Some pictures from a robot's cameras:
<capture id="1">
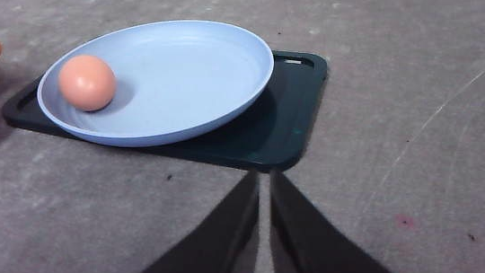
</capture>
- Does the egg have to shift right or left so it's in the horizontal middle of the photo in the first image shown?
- Right.
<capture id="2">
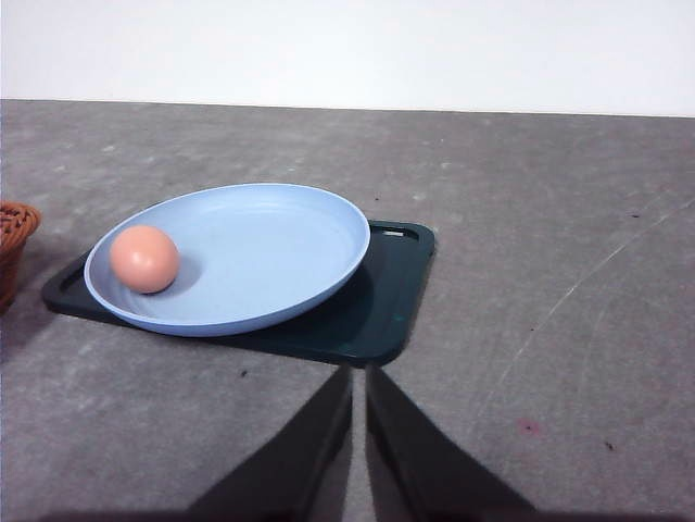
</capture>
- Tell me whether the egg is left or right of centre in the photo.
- Left.
